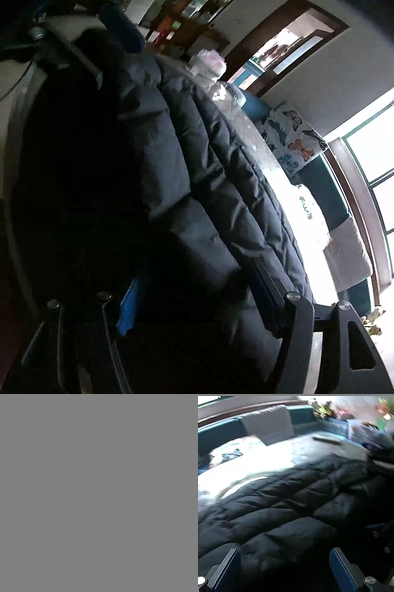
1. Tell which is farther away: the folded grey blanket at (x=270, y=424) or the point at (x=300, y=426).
the point at (x=300, y=426)
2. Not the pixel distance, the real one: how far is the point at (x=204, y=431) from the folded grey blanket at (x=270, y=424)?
0.88 m
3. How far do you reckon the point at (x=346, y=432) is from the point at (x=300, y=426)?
0.72 m
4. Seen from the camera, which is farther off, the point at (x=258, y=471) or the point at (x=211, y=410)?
the point at (x=211, y=410)
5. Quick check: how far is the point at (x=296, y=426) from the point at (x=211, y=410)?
1.49 m
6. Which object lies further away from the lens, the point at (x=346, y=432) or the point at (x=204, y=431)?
the point at (x=346, y=432)
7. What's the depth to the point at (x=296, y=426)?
2.15 m
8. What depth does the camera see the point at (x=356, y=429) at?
1.67 m
